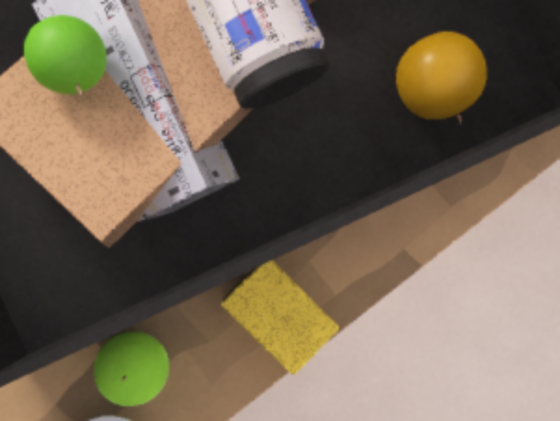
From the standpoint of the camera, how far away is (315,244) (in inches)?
24.19

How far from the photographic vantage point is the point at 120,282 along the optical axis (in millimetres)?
601

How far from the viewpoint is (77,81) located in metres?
0.485

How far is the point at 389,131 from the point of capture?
24.32 inches

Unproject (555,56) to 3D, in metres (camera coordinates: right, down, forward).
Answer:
(0.271, -0.150, 0.607)

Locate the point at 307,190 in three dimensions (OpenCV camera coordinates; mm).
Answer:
(29, -19, 612)

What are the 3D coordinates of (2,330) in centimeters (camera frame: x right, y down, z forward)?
(-24.8, 10.8, 56.7)

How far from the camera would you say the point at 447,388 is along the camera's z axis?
1222 millimetres

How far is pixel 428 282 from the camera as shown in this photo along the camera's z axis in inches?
48.26

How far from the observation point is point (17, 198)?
0.599 m

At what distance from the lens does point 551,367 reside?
4.047 ft

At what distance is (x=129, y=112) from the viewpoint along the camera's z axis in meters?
0.524
